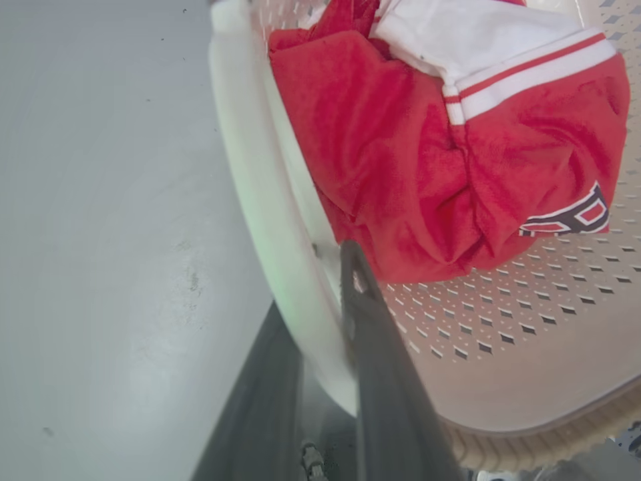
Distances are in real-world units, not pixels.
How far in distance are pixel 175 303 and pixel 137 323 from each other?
49mm

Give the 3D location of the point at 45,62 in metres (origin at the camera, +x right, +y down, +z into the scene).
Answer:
(-0.259, -0.167, 0.303)

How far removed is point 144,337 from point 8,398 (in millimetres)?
179

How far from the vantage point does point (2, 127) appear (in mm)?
314

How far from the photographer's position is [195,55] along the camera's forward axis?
12.54 inches

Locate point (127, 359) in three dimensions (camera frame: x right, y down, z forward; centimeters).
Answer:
(-22.3, 13.7, 39.1)

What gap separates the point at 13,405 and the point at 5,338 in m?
0.09

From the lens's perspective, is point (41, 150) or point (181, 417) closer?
point (41, 150)

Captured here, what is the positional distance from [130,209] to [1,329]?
0.20m

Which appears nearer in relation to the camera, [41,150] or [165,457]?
[41,150]

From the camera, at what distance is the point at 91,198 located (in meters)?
0.34

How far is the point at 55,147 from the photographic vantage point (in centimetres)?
32.6

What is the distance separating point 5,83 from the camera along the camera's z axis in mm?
303

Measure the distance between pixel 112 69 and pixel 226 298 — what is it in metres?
0.26

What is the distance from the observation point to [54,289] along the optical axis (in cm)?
36.1

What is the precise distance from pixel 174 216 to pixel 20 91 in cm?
18.1

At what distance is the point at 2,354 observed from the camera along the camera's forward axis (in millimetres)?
369

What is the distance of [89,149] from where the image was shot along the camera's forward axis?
1.085 feet

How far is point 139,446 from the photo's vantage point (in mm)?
420

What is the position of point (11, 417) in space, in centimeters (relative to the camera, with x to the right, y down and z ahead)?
(-36.6, 21.0, 39.1)
